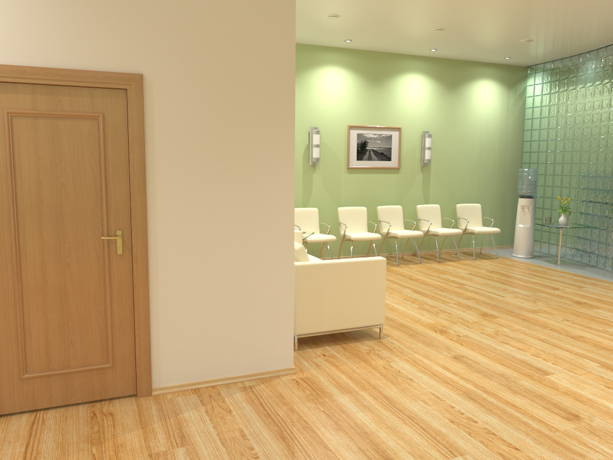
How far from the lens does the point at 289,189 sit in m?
3.82

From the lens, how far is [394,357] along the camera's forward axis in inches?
171

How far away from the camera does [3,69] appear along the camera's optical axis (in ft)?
9.96

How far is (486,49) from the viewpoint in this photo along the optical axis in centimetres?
827

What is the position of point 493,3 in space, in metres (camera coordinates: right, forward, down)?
(2.08, 5.90, -2.52)

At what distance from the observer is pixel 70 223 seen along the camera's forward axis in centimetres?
330

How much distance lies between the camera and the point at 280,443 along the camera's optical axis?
9.86 ft

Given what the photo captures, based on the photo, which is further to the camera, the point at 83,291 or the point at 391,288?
the point at 391,288

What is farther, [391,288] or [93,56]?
[391,288]

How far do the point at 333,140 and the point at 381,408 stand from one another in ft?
18.3

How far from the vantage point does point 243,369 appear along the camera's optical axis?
12.6ft

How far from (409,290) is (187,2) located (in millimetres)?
4453

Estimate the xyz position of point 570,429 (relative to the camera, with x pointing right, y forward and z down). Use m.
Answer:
(1.59, 3.19, 1.20)

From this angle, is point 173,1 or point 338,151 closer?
point 173,1

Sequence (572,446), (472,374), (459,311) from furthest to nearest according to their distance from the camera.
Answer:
1. (459,311)
2. (472,374)
3. (572,446)

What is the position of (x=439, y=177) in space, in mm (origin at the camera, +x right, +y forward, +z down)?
(2322, 9256, -913)

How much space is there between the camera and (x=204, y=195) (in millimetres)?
3589

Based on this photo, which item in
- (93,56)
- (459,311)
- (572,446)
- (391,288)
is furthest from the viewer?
(391,288)

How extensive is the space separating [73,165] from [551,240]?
27.4 ft

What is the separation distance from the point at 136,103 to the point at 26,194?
0.86m

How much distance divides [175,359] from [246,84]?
1.94 meters

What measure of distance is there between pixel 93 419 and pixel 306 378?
1467 mm

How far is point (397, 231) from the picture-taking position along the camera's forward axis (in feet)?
28.1
